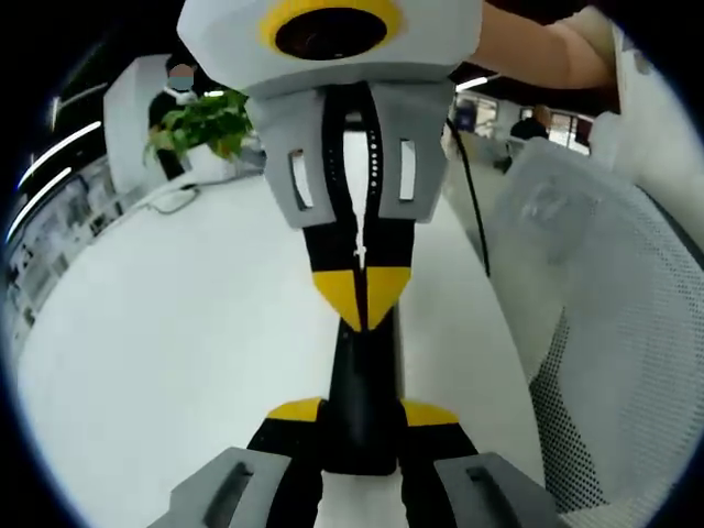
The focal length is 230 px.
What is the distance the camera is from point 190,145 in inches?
15.73

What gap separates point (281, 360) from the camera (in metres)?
0.146

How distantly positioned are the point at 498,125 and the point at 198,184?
5177 mm

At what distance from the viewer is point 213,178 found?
0.525 meters

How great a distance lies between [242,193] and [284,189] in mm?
425

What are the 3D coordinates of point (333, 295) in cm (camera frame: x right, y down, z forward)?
(-1.5, 0.6, 11.7)

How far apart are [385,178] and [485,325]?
0.139 metres

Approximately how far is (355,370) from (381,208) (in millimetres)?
82

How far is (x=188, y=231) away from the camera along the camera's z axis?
0.304 meters

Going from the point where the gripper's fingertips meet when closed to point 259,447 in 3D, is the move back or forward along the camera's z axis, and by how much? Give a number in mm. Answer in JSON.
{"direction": "back", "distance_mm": 63}

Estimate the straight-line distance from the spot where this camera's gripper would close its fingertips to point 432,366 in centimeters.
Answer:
5.1

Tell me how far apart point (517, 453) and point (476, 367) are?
6.9 centimetres

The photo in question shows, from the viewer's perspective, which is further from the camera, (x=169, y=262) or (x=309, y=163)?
(x=169, y=262)

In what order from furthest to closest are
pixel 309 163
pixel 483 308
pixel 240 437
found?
pixel 483 308
pixel 240 437
pixel 309 163

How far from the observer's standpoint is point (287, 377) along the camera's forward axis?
137 mm

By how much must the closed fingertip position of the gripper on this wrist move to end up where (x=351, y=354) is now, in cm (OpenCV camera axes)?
(-0.4, -0.9, 0.7)

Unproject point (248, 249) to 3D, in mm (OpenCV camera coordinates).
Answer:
(-137, -41, 250)

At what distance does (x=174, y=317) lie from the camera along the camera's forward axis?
169 millimetres

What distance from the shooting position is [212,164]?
1.599 ft

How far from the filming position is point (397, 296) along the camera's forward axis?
4.61 inches

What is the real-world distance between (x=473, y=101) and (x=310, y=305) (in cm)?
501.3

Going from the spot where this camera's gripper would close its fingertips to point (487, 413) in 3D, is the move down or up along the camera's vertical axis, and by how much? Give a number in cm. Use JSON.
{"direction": "down", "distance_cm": 2.9}

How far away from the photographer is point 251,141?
1.608ft

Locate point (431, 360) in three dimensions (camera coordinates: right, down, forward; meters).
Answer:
(0.046, 0.051, 0.145)

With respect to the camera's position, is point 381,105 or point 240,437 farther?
point 240,437

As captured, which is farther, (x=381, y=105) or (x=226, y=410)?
(x=226, y=410)

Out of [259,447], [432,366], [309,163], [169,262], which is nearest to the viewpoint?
[259,447]
